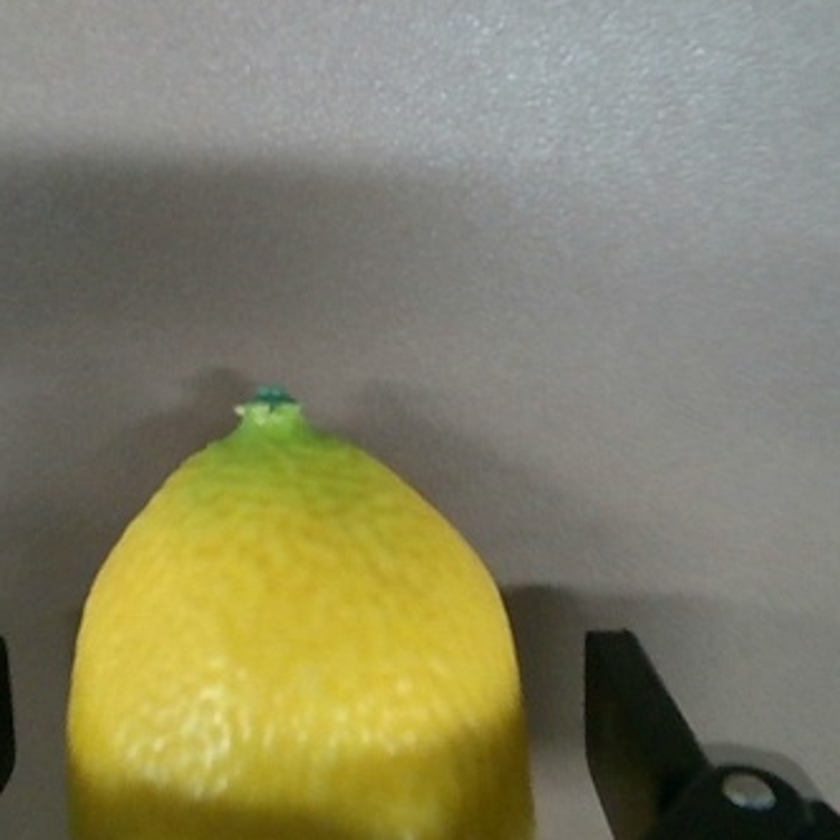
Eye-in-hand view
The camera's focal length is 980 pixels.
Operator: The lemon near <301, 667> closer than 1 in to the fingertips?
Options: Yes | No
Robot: No
